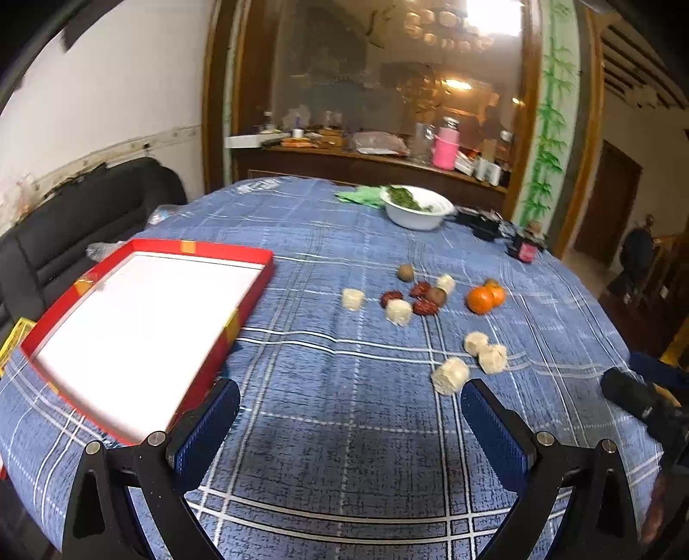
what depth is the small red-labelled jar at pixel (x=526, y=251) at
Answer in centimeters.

roughly 43.1 cm

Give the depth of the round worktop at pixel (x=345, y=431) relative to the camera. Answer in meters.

roughly 0.171 m

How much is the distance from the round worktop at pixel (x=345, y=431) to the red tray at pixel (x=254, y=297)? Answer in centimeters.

roughly 16.2 cm

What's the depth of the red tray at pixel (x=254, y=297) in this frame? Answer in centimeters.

roughly 26.2 cm

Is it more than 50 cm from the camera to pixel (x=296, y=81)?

yes

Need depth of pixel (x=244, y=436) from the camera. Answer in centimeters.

roughly 15.7 cm

